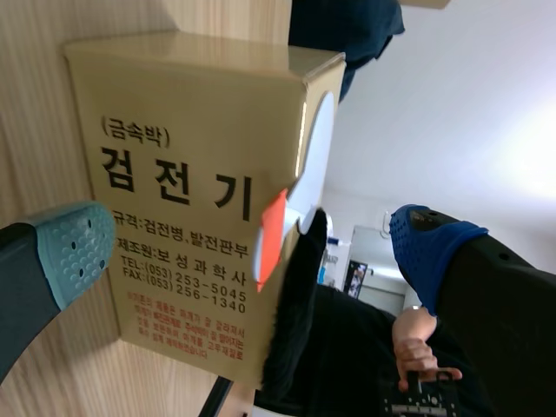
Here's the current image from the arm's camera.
The spot at pixel (157, 349) appears at a camera distance of 206 millimeters.
The photo places the spot at pixel (483, 294) at a depth of 75 millimeters.
The depth of the spot at pixel (214, 21) is 251 millimeters.
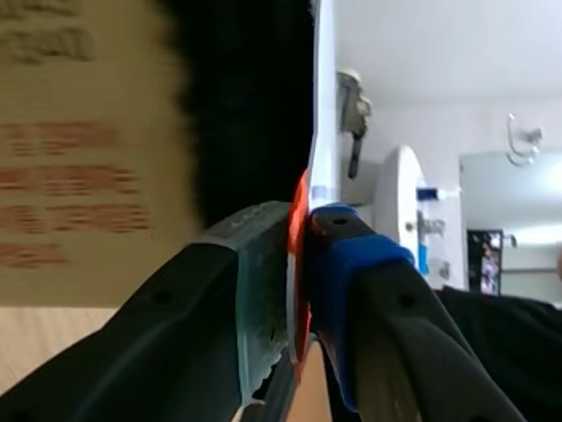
The spot at pixel (230, 7) appears at a camera distance of 105 millimeters.
The photo places the spot at pixel (66, 150) at a depth of 122 millimeters.
The depth of the spot at pixel (5, 26) is 110 millimeters.
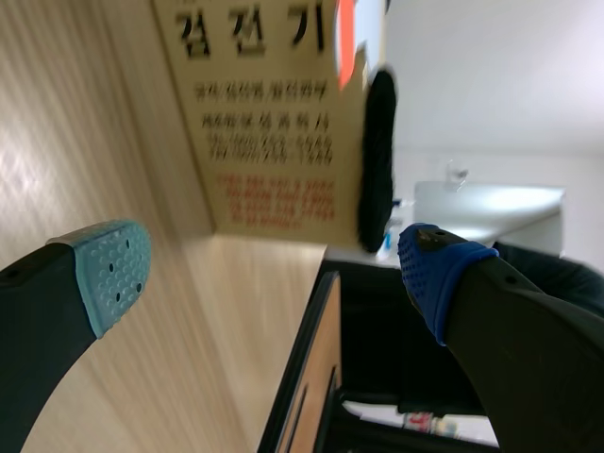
The spot at pixel (308, 58) appears at a camera distance of 167 millimeters.
The photo places the spot at pixel (486, 70) at a depth of 1556 millimeters.
The depth of the spot at pixel (224, 424) is 329 millimeters.
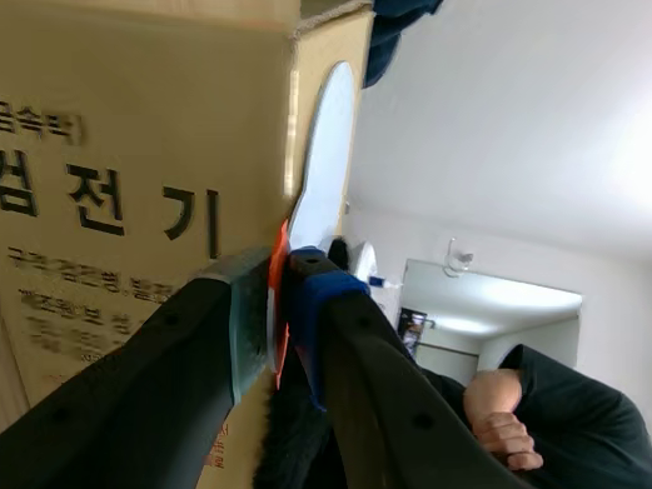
The spot at pixel (568, 189) appears at a camera distance of 1837 millimeters.
The photo places the spot at pixel (577, 96) at a depth of 1344 millimeters.
The depth of the spot at pixel (573, 288) is 2371 millimeters.
